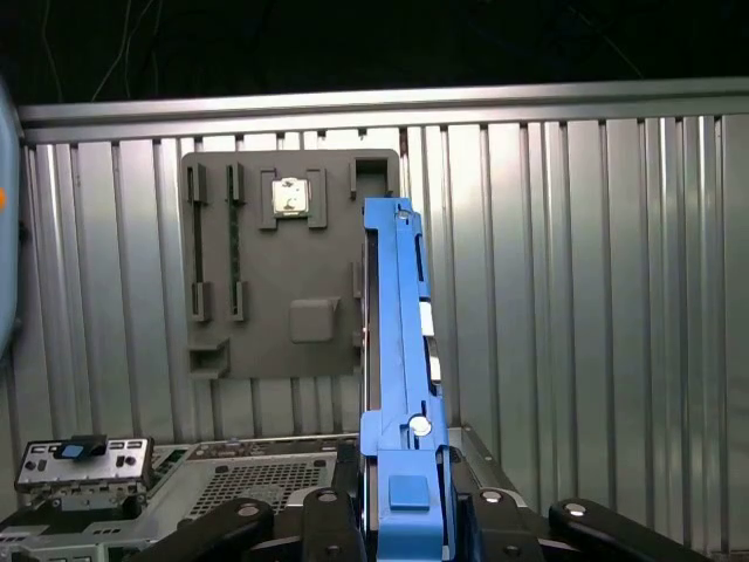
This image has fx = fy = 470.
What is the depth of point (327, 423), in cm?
45.9
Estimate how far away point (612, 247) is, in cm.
46.4
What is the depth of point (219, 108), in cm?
44.3
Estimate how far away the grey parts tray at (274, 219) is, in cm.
45.1
